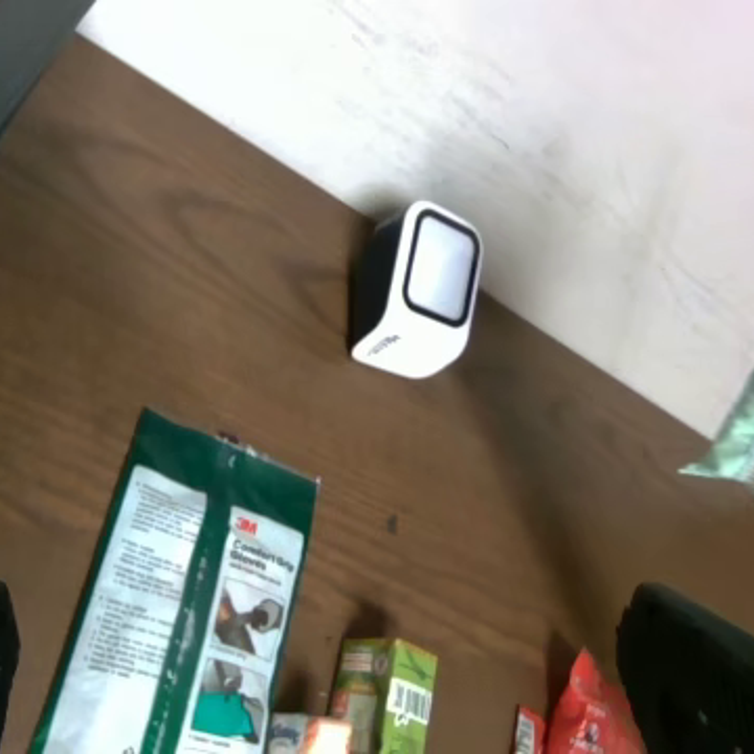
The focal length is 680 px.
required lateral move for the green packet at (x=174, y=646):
left
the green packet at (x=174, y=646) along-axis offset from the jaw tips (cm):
21.1
